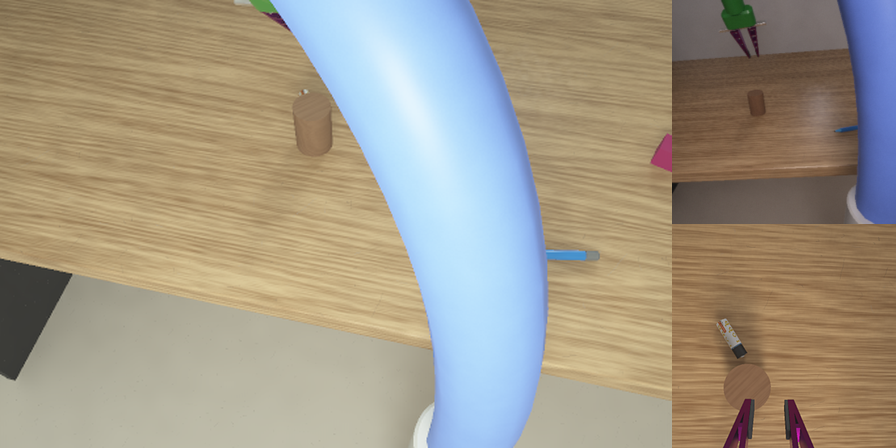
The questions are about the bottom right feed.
### If you stretched a string from the battery seen at [731, 338] straight to point [738, 237], how long would it be? Answer in mm. No need to be exact.
135 mm.

### how far away is the cylinder seen at [746, 385] from the camera in this shot
Answer in mm. No need to be exact.
238 mm.

### Please report the distance between the lens and point [851, 249]. Answer in mm. No need to be exact.
344 mm.

### Ranking point [828, 263] and the battery seen at [731, 338] by distance from the camera, which comes out farther?
Point [828, 263].

### Please report the distance between the lens and point [722, 327]. Answer in mm. No need to be exact.
293 mm.

### Are the camera and point [755, 413] separated by more than 500 mm?
No.

### In this image, is point [789, 268] over 180 mm away from the camera?
Yes.

